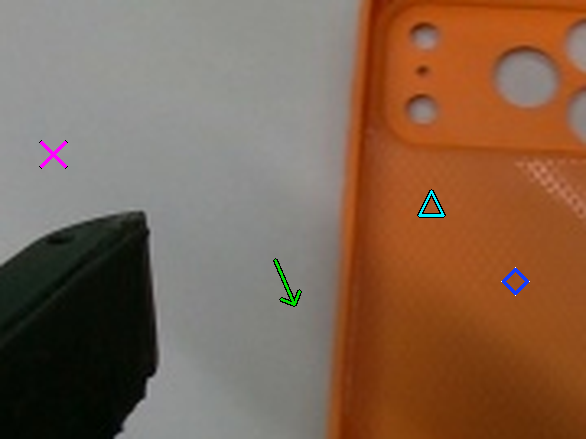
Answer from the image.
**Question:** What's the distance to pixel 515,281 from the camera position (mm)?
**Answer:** 153 millimetres.

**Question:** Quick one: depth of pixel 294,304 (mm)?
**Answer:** 161 millimetres.

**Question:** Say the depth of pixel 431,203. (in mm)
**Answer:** 161 millimetres.

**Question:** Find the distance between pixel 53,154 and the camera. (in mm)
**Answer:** 182 millimetres.

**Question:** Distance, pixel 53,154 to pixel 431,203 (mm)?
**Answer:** 92 millimetres.

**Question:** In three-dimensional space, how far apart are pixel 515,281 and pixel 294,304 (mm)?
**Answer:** 50 millimetres.

